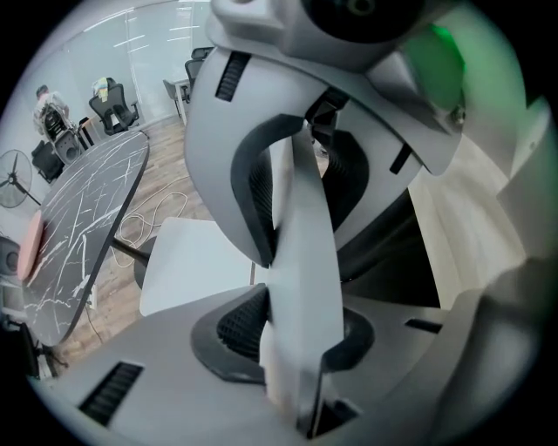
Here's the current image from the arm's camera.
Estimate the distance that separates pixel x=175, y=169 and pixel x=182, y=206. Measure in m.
Approximately 0.546 meters.
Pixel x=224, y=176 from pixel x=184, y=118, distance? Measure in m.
Roughly 2.515 meters in a straight line.
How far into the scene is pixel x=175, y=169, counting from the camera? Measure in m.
Pixel x=175, y=169 sits about 1.107 meters away.
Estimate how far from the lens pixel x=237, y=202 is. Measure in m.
Pixel x=237, y=202 sits about 0.089 meters away.
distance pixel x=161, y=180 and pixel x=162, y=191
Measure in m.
~0.160 meters
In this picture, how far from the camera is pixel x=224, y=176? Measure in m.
About 0.087 meters.
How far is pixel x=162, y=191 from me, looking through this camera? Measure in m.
Approximately 0.958 meters.
